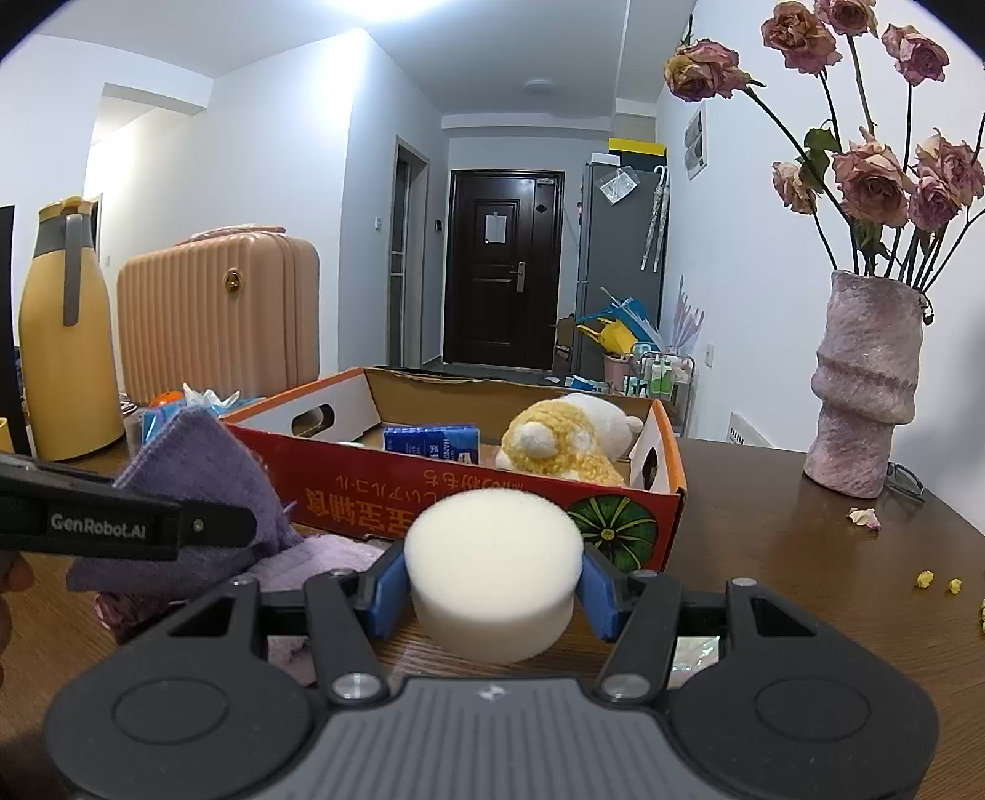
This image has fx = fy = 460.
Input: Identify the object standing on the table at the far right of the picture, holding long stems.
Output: It is a rough-textured, pinkish vase holding dried-looking roses.
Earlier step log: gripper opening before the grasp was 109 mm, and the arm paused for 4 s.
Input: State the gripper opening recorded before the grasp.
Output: 109 mm
Input: Find which of the wooden table at (801, 585) and the round white sponge at (493, 573) lies farther from the camera.
Output: It would be the wooden table.
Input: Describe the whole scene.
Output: A gripper holds a round white object above a dark wooden table in a white-walled home. Behind it are an open red box containing soft toys and a blue package, along with purple cloths, a yellow jug, a pink suitcase and a vase of flowers. A dark door is visible at the far end of the room.
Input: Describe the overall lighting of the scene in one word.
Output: Bright
Input: Please work out how wide the round white sponge at (493, 573) is. I need it in cm.
Output: I'd say 4.4cm.
